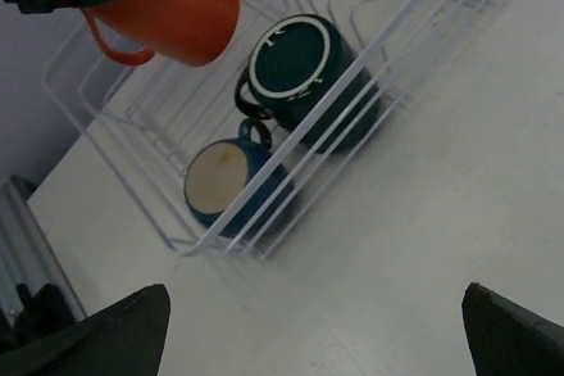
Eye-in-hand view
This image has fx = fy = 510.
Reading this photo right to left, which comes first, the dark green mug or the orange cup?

The dark green mug

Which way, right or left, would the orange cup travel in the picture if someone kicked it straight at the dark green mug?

Right

